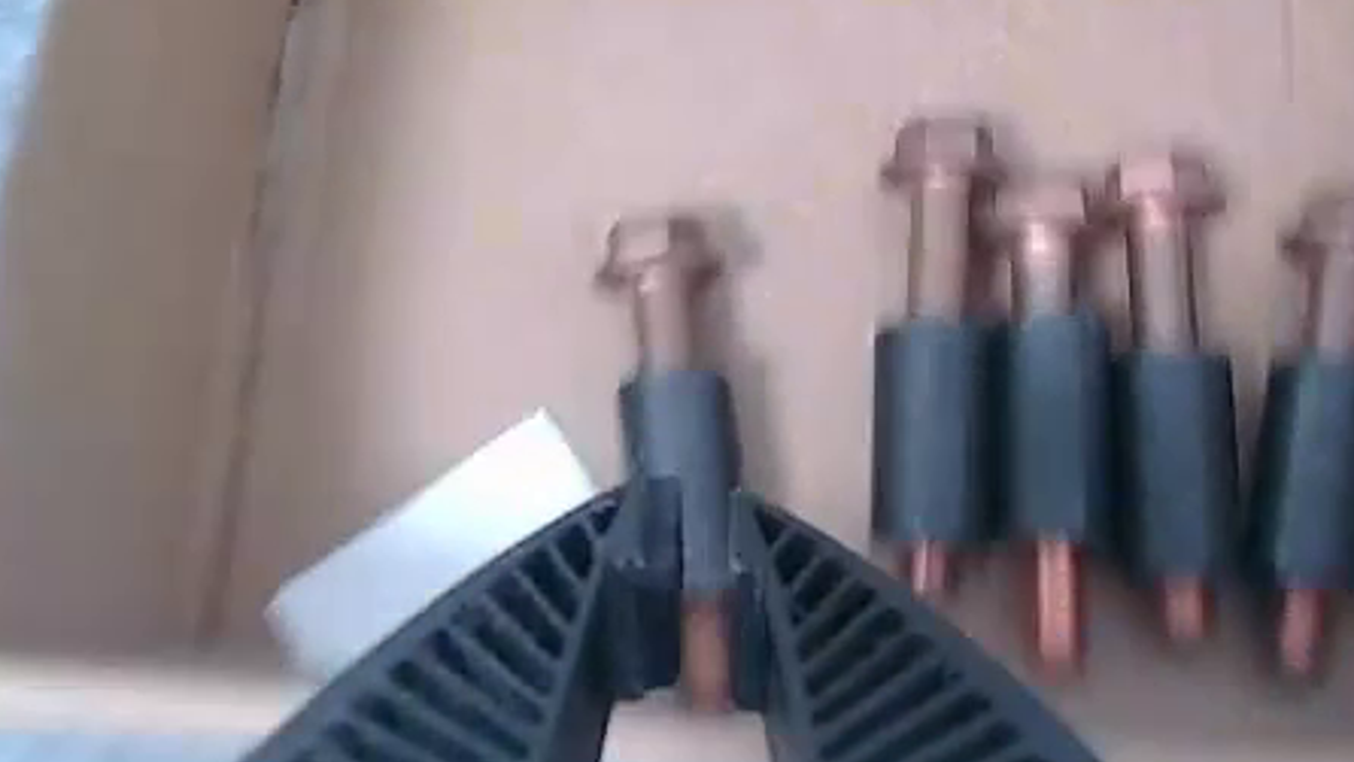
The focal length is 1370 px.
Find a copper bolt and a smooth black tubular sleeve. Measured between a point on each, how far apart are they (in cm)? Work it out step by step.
Copper bolt: pixel (1045, 214), depth: about 21.5 cm
Smooth black tubular sleeve: pixel (1322, 466), depth: about 20.0 cm
Gap across the image: about 5.3 cm
Depth gap = 21.5 - 20.0 = 1.5 cm
Straight-line distance = sqrt(gap across the image^2 + depth gap^2) = sqrt(5.3^2 + 1.5^2) = 5.5 cm
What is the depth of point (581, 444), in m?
0.22
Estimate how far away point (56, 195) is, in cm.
17.0
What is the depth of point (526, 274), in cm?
22.5
